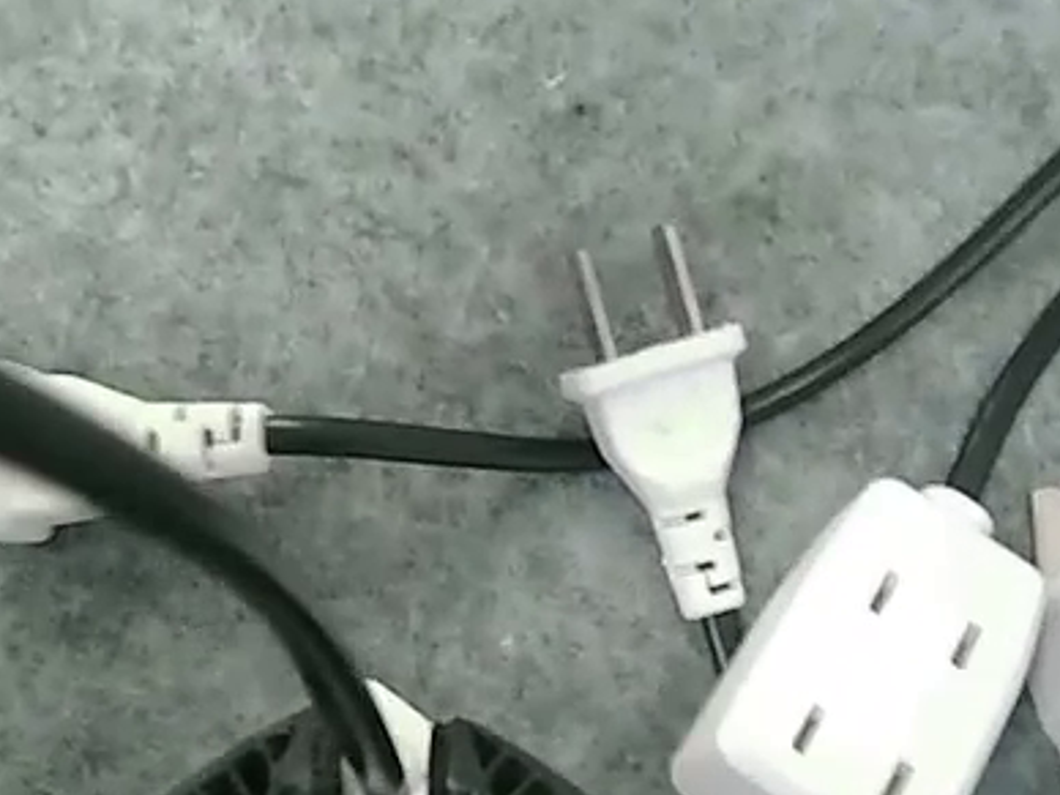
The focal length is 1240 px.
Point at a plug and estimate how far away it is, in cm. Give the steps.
Pixel: (665, 402)
Endpoints: (591, 423), (738, 423)
Span in pixels = 738 − 591 = 147 px
Physical span ≈ 1.9 cm
Distance from the camera = focal length × physical span ÷ span in pixels = 1240 × 1.9 ÷ 147 = 16.0 cm
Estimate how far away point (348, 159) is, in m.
0.174
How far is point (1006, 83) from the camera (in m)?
0.179
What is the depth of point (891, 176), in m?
0.177
